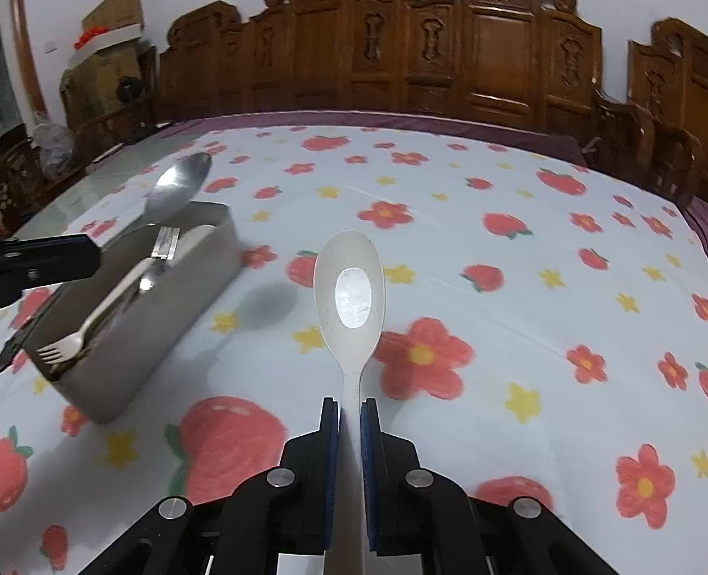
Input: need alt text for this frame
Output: A black robot gripper holds a pale spoon above a table with a strawberry and flower print cloth, next to a grey box of cutlery.
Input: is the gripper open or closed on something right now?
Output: It's closed, holding a utensil upright between its fingers.
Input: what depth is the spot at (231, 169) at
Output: 0.517 m
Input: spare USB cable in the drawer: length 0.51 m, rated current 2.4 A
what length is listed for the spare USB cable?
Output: The spare USB cable is listed as 0.51 m long.
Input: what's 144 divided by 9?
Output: 16
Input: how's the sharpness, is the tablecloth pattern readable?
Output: Yes, the image is a bit soft but the printed pattern is easy to make out.
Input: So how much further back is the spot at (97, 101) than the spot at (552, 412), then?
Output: 1.148 m
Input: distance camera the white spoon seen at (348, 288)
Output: 0.160 m
